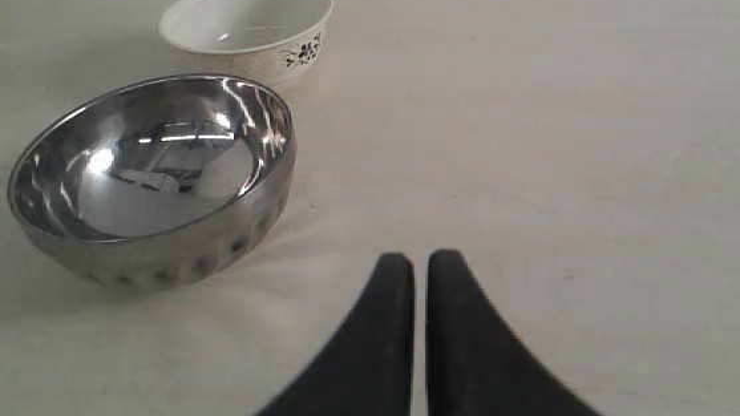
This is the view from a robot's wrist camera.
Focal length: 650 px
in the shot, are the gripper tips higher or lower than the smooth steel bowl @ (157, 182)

Lower

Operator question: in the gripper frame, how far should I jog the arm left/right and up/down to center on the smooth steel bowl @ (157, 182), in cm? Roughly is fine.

Left by 14 cm, down by 9 cm

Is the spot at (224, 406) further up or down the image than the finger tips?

Down

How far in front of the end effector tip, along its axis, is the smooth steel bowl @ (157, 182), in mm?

About 230 mm

